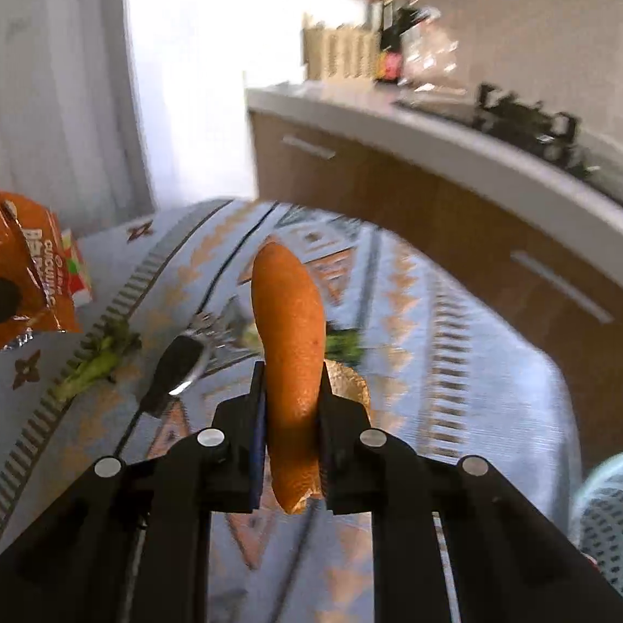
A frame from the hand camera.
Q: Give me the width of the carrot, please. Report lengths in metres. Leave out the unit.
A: 0.019
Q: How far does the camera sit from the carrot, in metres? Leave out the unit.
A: 0.099
